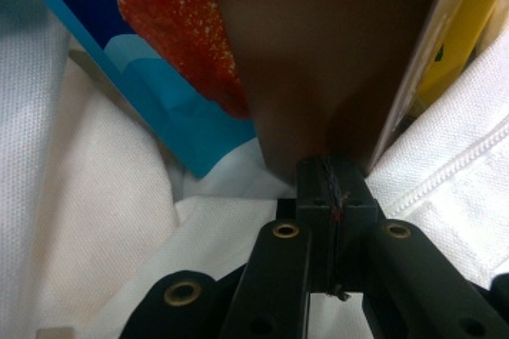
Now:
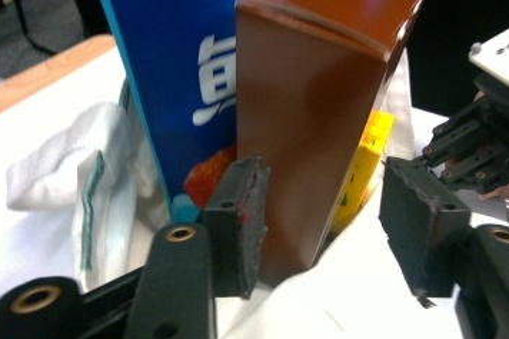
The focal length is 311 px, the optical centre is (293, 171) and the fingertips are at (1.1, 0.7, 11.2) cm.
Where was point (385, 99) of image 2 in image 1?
out of view
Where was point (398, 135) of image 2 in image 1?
out of view
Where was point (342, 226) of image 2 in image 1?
[428, 102]
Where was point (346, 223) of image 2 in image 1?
[437, 95]
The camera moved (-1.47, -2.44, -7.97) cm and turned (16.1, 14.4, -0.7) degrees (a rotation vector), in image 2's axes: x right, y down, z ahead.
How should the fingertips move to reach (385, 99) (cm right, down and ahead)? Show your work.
In image 1: out of view, so can't triangulate
Depth ≈ 28.4 cm
Right of the camera = (x − centre x) × depth / focal length = (385 − 293) × 28.4 / 311 = 8.4 cm
Down from the camera = (y − centre y) × depth / focal length = (99 − 171) × 28.4 / 311 = -6.6 cm
From the fingertips = (right, down, depth) − fingertips = (8.4, -6.6, 28.4) − (1.1, 0.7, 11.2) = (7.3, -7.3, 17.2) cm
Between the fingers? no
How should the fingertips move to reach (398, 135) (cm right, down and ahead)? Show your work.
In image 1: out of view, so can't triangulate
Depth ≈ 28.2 cm
Right of the camera = (x − centre x) × depth / focal length = (398 − 293) × 28.2 / 311 = 9.5 cm
Down from the camera = (y − centre y) × depth / focal length = (135 − 171) × 28.2 / 311 = -3.3 cm
From the fingertips = (right, down, depth) − fingertips = (9.5, -3.3, 28.2) − (1.1, 0.7, 11.2) = (8.4, -4.0, 17.0) cm
Between the fingers? no
